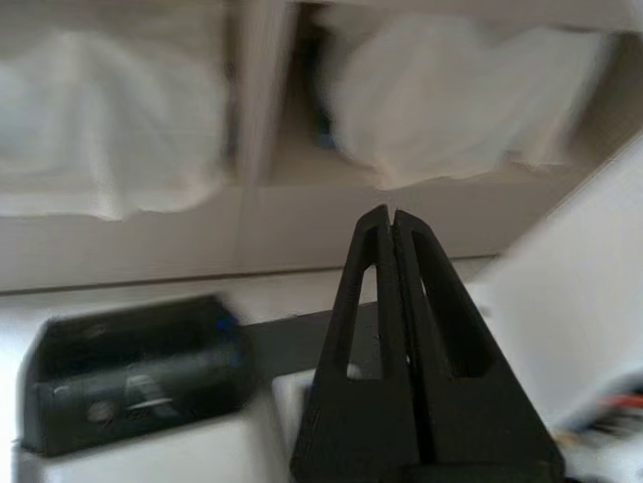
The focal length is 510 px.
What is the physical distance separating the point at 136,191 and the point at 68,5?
11.13 inches

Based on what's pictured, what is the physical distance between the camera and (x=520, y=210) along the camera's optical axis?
46.70 inches

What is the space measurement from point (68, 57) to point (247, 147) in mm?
273

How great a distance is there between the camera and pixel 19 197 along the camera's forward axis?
0.82m

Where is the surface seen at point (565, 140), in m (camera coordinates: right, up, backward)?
(0.568, 0.235, -1.153)

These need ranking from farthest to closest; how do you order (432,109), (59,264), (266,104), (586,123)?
(586,123)
(59,264)
(432,109)
(266,104)

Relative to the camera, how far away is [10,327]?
1.10m

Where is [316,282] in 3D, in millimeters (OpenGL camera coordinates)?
(-12, -103, -1296)

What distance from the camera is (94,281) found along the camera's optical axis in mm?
1136

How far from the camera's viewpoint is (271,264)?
1.22 meters

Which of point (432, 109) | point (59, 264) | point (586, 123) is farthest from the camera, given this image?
point (586, 123)

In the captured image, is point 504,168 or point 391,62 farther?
point 504,168

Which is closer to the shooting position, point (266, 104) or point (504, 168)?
point (266, 104)

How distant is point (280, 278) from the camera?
1.28 m

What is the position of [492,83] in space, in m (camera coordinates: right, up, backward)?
(0.303, 0.280, -0.882)

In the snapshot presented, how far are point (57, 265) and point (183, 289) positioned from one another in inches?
10.29

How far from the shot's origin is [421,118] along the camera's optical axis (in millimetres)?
920

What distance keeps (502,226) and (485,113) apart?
1.348 feet

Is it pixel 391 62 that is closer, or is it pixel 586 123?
pixel 391 62

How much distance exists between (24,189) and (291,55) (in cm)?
54.9

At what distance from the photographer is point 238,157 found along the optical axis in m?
0.88

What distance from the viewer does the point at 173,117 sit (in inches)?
32.50

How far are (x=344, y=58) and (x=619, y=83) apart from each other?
2.249 feet
